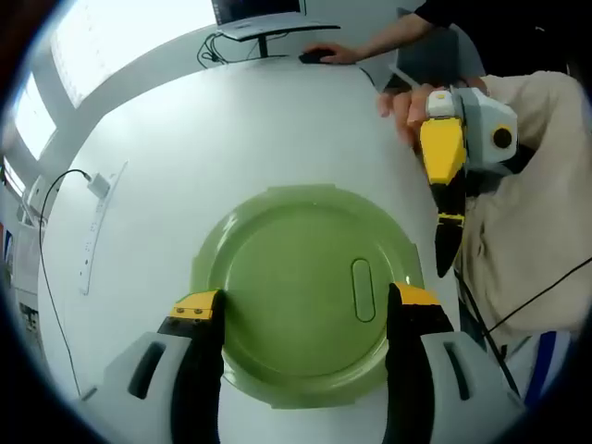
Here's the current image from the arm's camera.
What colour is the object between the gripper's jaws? Green
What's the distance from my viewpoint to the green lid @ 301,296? 115 millimeters from the camera.
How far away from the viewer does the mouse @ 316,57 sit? That's 436 millimeters.
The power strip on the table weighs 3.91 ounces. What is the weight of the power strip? 3.91 ounces
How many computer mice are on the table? There is one computer mouse on the table.
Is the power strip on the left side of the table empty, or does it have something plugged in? Something plugged in
